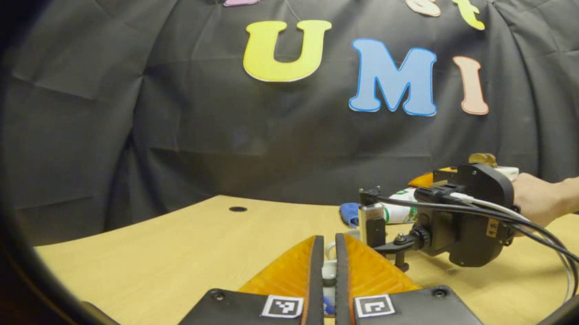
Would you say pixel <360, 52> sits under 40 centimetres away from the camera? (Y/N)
N.
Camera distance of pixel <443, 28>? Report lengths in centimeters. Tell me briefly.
About 64.8 centimetres.
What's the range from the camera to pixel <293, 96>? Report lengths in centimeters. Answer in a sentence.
Pixel <293, 96> sits about 75.4 centimetres away.
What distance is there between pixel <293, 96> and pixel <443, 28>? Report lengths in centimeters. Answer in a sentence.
It comes to 80.3 centimetres.
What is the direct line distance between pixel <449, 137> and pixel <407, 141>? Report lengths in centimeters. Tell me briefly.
Best guess: 19.8 centimetres.
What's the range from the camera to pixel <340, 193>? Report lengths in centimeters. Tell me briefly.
Estimated at 78.5 centimetres.
